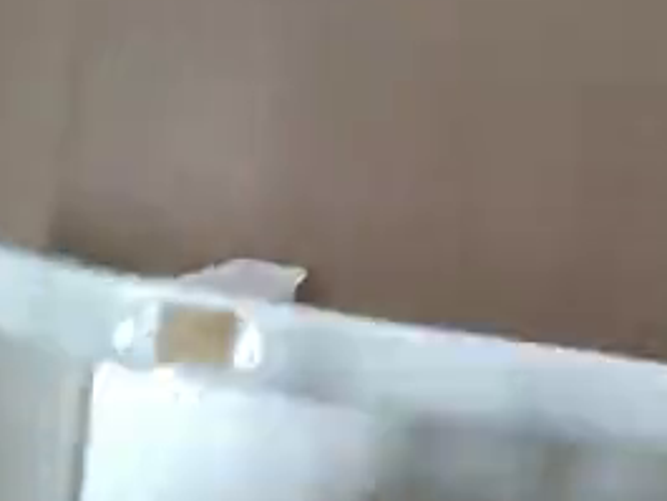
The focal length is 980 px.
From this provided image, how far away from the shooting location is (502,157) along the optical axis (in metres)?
0.23

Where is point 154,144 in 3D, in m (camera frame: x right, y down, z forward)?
(-0.041, -0.024, 0.234)

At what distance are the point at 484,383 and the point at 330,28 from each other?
130 mm

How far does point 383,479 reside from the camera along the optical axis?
233mm

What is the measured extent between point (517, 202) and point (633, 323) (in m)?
0.04

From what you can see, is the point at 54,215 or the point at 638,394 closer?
the point at 638,394

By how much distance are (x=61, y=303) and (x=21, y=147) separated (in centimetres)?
12.0

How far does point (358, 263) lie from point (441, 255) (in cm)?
2.0

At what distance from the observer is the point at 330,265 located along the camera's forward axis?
23.3 cm

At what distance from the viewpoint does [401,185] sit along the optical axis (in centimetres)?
23.2

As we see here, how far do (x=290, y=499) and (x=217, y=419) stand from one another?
2.7 centimetres

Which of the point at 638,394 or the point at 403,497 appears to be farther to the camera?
the point at 403,497

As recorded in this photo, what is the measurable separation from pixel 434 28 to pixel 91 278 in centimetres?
13.0

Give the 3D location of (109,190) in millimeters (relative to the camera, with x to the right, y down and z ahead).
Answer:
(-52, -13, 234)

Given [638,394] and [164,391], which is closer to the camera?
[638,394]

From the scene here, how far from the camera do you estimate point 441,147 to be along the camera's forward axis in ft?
0.76

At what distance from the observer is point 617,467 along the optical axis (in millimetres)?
231

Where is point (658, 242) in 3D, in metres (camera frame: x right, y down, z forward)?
(0.077, -0.002, 0.229)

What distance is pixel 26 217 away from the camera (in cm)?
23.5

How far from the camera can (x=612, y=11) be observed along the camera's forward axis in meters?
0.23

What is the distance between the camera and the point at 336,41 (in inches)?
9.14
